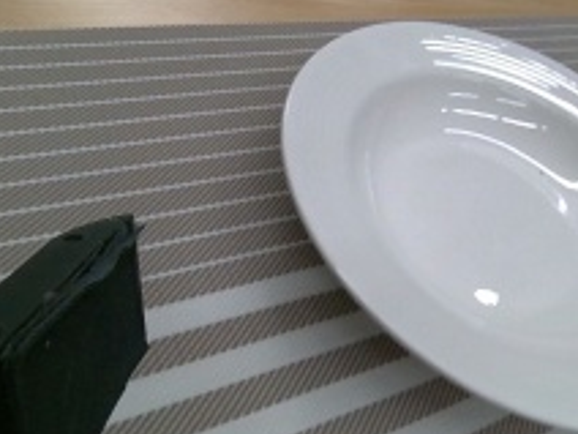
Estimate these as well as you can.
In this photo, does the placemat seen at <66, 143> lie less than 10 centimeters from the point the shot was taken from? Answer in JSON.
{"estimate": false}
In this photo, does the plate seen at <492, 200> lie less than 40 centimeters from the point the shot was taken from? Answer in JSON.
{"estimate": true}
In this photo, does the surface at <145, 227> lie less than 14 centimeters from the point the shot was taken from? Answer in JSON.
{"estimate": false}
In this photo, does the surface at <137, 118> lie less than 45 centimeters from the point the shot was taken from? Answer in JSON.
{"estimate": true}
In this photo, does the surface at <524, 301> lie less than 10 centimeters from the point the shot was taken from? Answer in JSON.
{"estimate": false}
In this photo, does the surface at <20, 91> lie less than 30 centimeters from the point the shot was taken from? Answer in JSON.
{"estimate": true}
